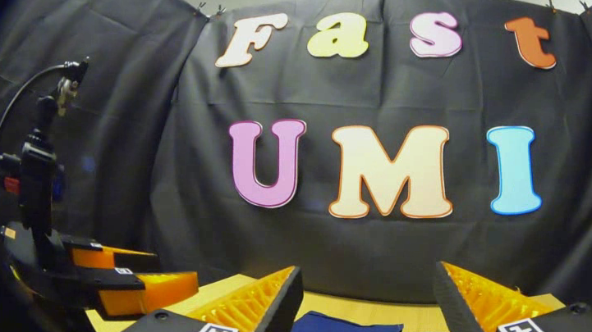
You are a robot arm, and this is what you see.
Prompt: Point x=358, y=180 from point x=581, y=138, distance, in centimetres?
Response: approx. 78.2 centimetres

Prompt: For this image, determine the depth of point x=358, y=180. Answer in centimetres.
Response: approx. 77.4 centimetres

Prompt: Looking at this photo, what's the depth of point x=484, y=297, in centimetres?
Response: approx. 7.9 centimetres

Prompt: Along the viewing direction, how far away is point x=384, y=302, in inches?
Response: approx. 27.8 inches

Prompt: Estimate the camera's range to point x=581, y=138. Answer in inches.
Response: approx. 17.8 inches

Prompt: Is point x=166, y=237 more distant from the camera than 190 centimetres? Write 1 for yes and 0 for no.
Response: 0

